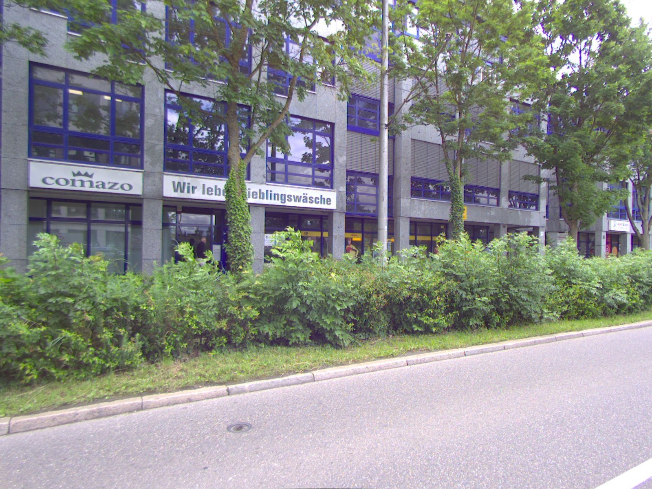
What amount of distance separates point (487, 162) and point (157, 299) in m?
21.6

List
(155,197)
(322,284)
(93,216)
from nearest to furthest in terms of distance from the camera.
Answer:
(322,284)
(155,197)
(93,216)

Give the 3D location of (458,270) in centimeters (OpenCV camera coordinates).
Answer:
(239, 45, 722)

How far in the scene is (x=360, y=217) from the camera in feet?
69.9

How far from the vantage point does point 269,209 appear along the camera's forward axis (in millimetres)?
18684

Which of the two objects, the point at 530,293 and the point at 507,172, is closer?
the point at 530,293

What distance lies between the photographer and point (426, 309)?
6933mm

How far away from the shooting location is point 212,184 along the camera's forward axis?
14.6 metres

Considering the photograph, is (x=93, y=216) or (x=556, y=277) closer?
(x=556, y=277)

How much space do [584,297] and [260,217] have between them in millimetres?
10937

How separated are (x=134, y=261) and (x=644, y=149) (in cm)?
2613

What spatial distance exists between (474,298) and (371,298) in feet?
6.60

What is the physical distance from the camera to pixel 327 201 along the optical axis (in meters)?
17.0

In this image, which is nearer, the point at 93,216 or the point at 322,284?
the point at 322,284

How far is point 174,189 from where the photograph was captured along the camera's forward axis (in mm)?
13855

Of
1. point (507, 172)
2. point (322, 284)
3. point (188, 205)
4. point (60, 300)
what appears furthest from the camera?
point (507, 172)

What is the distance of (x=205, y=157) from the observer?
1474 centimetres

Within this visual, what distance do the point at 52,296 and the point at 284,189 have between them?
12061mm

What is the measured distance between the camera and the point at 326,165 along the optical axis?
17.4 metres

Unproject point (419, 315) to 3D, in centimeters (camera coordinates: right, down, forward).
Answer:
(160, 115, 681)

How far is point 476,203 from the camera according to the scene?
2194cm

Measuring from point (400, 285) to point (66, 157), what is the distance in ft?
37.7

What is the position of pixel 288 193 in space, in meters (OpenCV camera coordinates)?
(-1.48, -1.95, 16.08)
